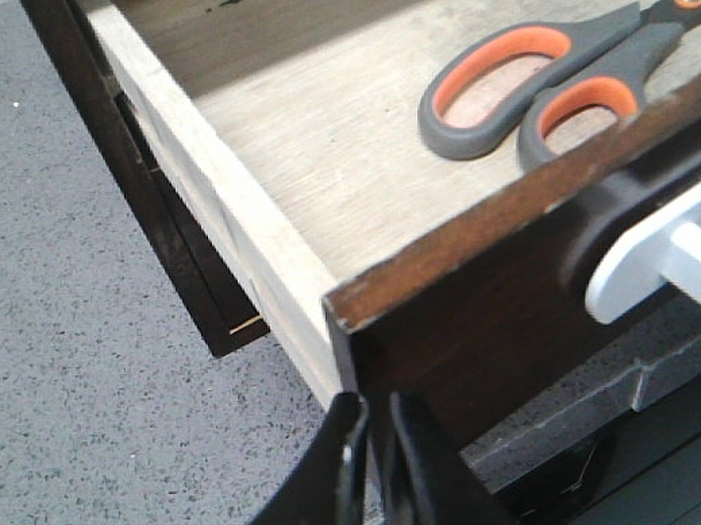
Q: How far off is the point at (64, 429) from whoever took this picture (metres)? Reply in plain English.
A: The camera sees the point at (64, 429) at a depth of 0.319 m.
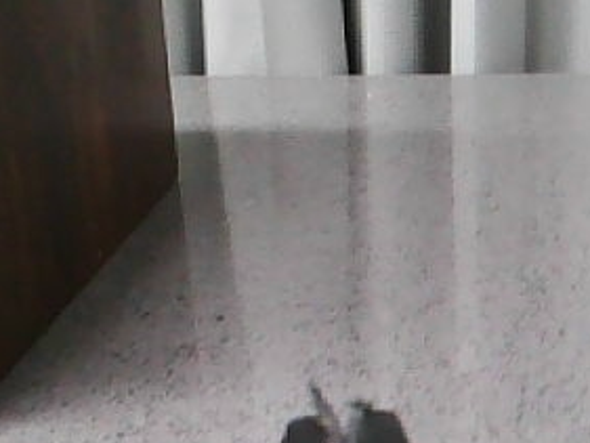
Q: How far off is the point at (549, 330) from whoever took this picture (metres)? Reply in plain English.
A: The camera sees the point at (549, 330) at a depth of 0.362 m.
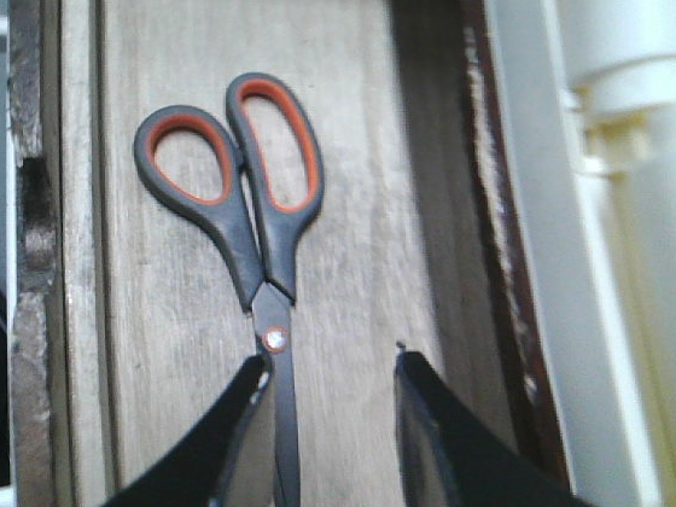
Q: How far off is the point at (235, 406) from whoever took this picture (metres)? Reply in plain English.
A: The camera sees the point at (235, 406) at a depth of 0.094 m.
